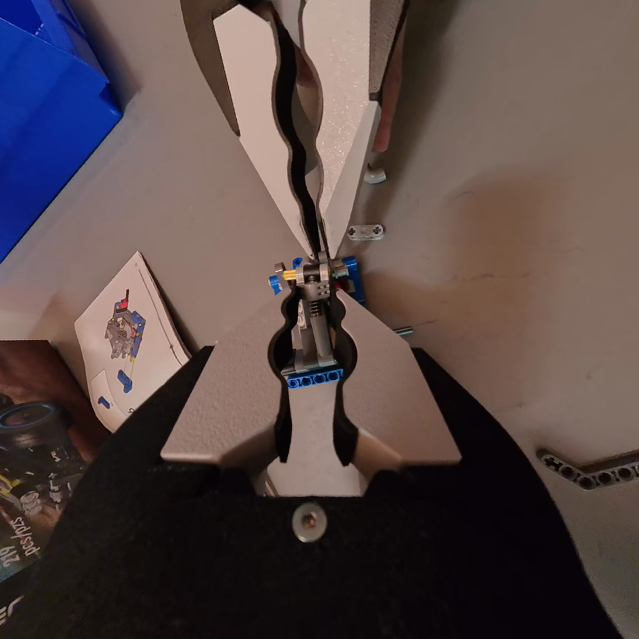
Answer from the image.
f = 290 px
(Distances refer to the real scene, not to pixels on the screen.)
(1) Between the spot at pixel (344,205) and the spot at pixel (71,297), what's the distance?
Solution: The Euclidean distance from the spot at pixel (344,205) to the spot at pixel (71,297) measures 30.2 cm.
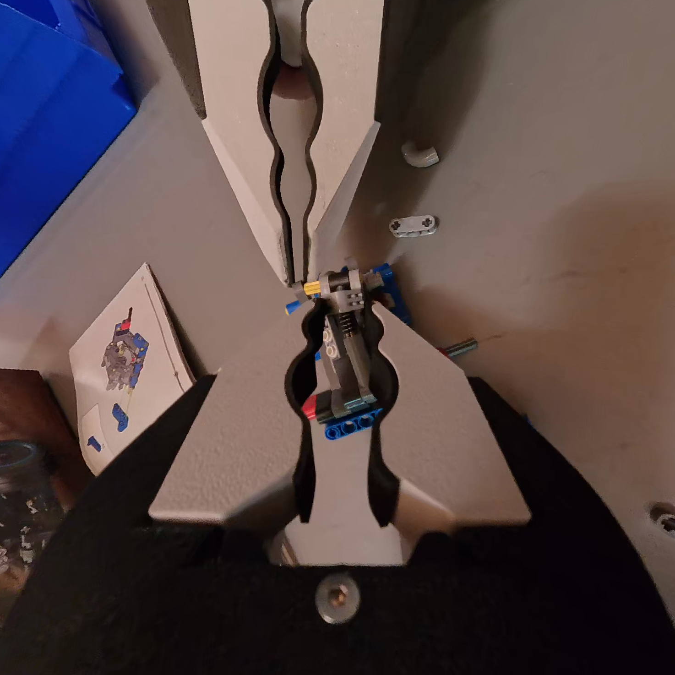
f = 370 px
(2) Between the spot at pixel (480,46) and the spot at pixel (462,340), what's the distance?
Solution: The Euclidean distance from the spot at pixel (480,46) to the spot at pixel (462,340) measures 15.3 cm.
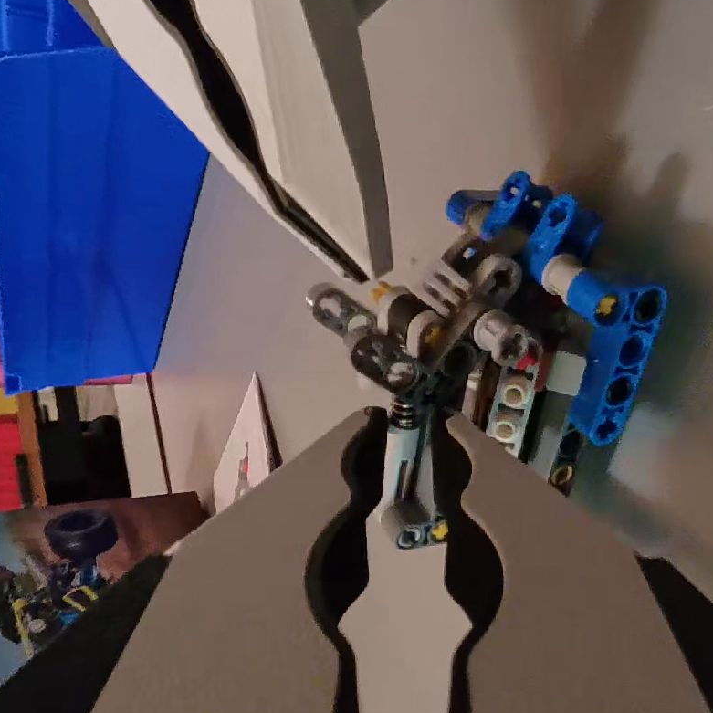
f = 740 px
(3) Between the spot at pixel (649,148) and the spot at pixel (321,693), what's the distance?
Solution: The Euclidean distance from the spot at pixel (649,148) to the spot at pixel (321,693) measures 12.1 cm.
